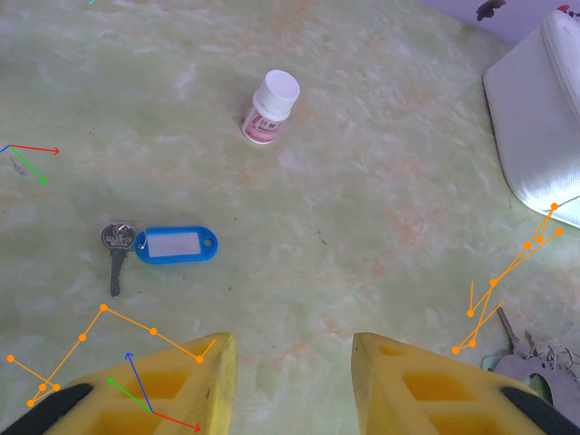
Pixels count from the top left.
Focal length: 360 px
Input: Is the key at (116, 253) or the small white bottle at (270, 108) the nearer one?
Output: the key
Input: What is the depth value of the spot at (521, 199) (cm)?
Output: 38.9 centimetres
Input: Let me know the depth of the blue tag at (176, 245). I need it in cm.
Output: 21.1 centimetres
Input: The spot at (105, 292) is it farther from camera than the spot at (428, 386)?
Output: yes
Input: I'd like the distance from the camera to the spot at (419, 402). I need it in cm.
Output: 6.0 centimetres
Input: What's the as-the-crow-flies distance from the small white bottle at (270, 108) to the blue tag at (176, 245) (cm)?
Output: 10.9 centimetres
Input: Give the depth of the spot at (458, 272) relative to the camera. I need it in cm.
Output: 30.6 centimetres
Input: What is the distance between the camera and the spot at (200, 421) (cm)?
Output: 6.6 centimetres
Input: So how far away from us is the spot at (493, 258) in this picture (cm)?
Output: 33.3 centimetres
